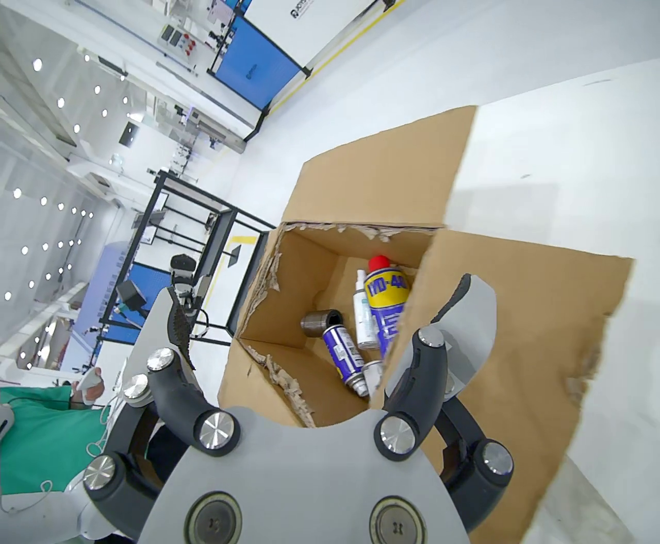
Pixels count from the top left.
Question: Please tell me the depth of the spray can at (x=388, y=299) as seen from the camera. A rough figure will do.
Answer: 349 millimetres.

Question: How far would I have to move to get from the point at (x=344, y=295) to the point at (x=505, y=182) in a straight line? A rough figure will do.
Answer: 319 millimetres.

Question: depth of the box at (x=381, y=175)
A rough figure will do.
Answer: 289 millimetres.

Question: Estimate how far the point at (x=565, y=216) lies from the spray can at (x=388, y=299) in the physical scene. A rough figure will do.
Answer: 231 millimetres.

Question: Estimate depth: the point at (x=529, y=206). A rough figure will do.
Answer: 294 millimetres.

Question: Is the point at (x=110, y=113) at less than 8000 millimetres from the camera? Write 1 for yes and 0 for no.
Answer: 1

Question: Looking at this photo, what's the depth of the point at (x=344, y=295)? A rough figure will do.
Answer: 489 millimetres.

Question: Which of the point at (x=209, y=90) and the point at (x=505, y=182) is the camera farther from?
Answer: The point at (x=209, y=90).

